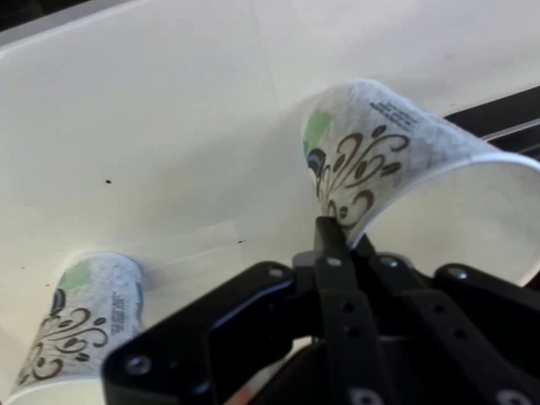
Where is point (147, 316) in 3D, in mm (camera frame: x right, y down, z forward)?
(-113, 105, 375)

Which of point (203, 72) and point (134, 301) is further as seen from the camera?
point (134, 301)

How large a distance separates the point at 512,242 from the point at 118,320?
230 millimetres

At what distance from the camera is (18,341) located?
36.3cm

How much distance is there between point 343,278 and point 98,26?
192 mm

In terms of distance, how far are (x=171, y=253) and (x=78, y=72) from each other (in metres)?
0.15

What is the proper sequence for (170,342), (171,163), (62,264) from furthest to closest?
(62,264) → (171,163) → (170,342)

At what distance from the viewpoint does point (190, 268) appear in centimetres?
34.7

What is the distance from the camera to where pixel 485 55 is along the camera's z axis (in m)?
0.28

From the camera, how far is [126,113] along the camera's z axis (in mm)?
252

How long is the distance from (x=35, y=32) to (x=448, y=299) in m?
0.23

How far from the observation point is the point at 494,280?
0.388 ft

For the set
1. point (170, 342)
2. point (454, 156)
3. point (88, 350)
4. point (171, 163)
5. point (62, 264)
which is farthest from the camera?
point (62, 264)

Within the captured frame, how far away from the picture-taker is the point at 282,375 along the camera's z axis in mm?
86

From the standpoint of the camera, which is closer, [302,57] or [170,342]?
[170,342]

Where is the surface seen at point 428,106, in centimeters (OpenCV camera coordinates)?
(11.2, -6.8, 29.4)

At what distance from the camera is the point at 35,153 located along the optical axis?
25.7cm

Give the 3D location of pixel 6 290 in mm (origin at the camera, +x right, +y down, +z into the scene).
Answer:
(-210, 70, 323)

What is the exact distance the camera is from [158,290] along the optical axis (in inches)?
14.02

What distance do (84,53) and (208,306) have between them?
0.612ft

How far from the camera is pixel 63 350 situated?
23.7 cm

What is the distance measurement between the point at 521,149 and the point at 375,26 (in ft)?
0.44

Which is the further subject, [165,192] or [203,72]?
[165,192]
